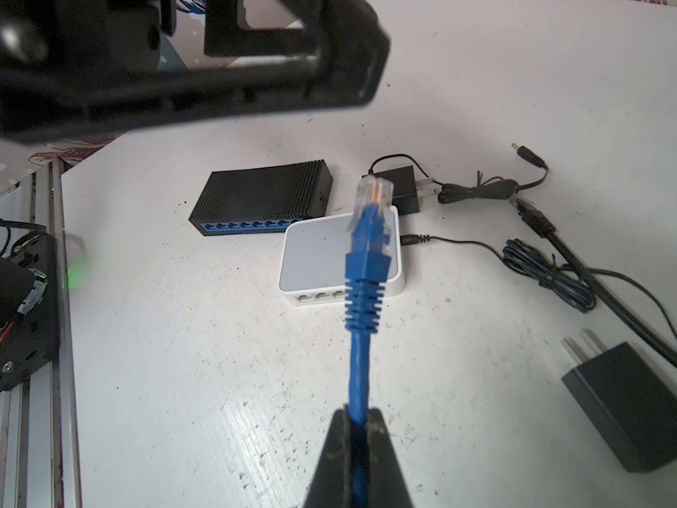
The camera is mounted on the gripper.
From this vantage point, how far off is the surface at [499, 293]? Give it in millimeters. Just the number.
221
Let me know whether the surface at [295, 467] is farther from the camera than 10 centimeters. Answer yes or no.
Yes.
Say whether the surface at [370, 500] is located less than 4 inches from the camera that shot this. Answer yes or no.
Yes.
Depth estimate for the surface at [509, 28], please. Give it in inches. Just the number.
14.8
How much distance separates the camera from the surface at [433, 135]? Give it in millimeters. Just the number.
322
